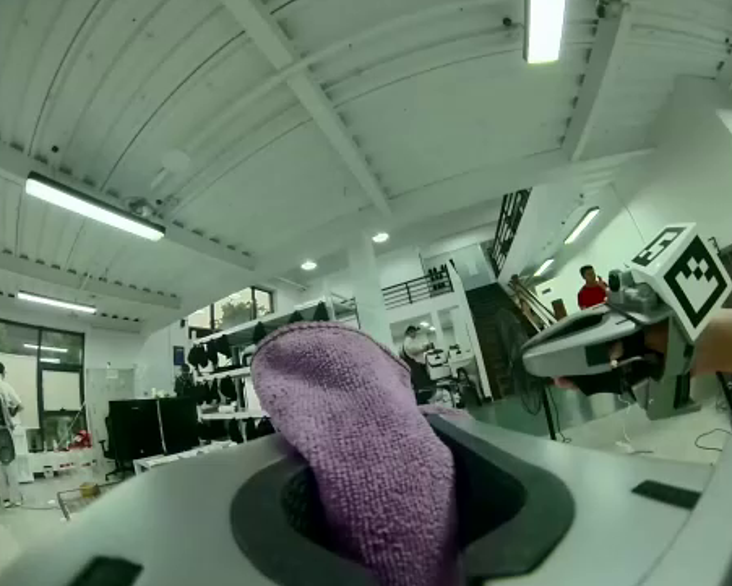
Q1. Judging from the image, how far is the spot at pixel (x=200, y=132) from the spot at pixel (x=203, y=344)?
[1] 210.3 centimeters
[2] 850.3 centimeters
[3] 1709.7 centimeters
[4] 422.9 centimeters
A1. [1] 210.3 centimeters

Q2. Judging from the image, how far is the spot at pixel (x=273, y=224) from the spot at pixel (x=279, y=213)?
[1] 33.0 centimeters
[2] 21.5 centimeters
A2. [2] 21.5 centimeters

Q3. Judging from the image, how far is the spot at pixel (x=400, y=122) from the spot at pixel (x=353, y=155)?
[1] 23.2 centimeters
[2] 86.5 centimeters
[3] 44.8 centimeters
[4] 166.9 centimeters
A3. [3] 44.8 centimeters

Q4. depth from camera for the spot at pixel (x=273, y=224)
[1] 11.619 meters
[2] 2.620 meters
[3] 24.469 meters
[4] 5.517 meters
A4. [2] 2.620 meters

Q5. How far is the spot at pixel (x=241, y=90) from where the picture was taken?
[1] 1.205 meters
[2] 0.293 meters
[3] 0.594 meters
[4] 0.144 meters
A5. [1] 1.205 meters

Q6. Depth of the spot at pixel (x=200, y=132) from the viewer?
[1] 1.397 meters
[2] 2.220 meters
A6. [1] 1.397 meters

